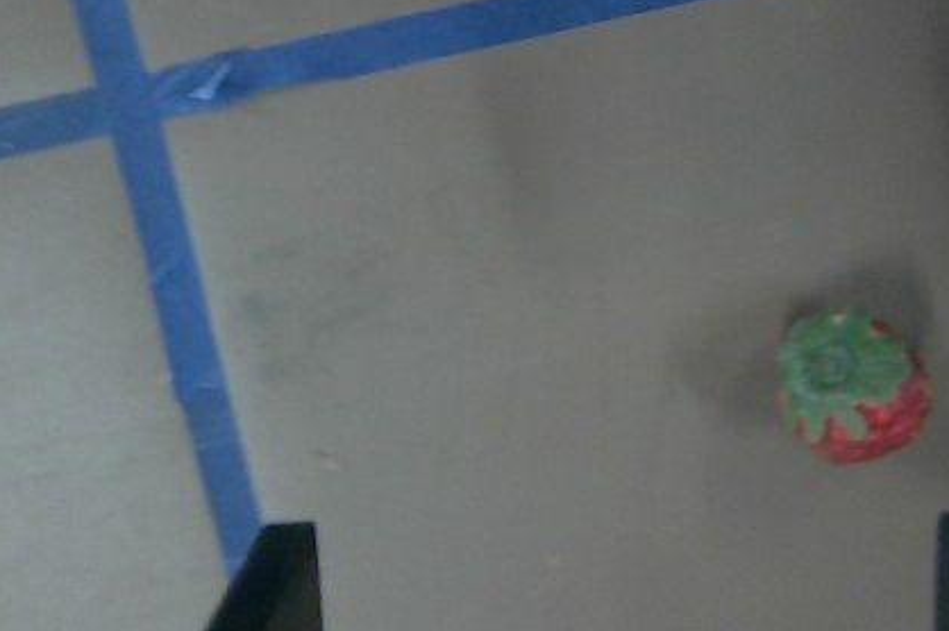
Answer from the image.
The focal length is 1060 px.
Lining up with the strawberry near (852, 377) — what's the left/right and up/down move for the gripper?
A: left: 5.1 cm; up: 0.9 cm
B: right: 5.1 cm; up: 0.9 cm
B: right: 5.1 cm; up: 0.9 cm
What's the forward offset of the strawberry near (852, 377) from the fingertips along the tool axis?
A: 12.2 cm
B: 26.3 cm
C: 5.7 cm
C: 5.7 cm
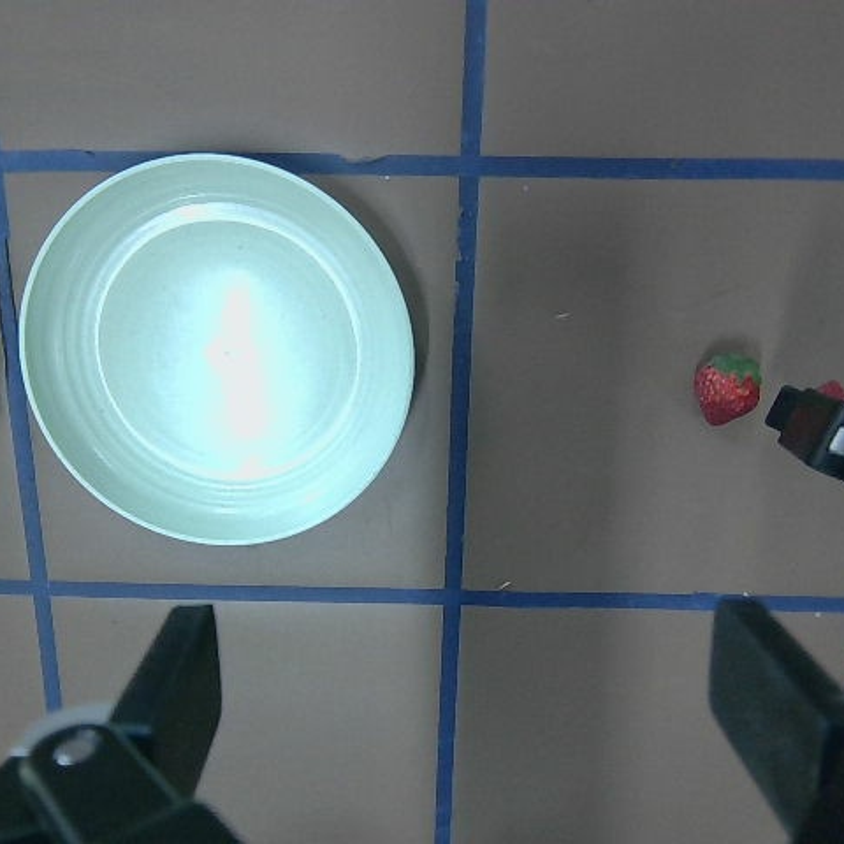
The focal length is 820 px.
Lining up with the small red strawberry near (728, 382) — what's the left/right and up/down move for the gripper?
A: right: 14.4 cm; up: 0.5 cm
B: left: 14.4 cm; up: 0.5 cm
A: right: 14.4 cm; up: 0.5 cm
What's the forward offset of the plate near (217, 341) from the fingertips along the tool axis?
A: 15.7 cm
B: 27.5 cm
B: 27.5 cm
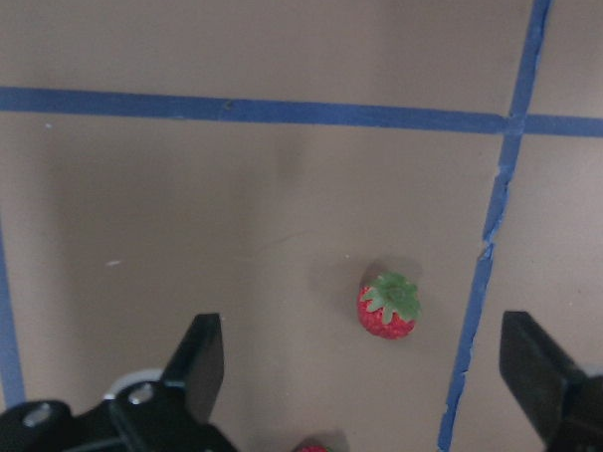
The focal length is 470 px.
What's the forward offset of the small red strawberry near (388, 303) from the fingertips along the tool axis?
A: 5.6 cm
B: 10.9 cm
A: 5.6 cm
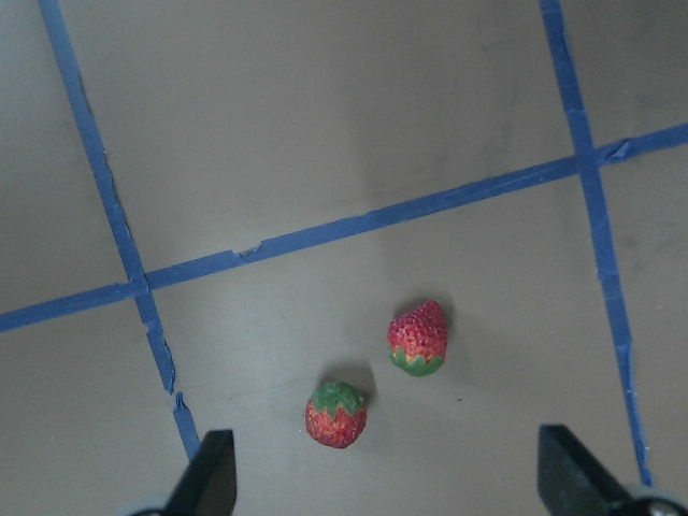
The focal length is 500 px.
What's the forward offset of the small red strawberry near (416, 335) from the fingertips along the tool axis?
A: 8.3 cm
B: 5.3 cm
A: 8.3 cm
